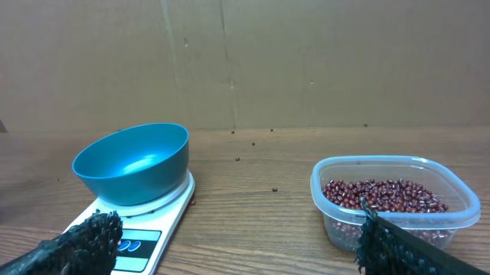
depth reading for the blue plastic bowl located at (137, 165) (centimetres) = 43.9
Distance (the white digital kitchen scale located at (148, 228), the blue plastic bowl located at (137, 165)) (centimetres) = 14.5
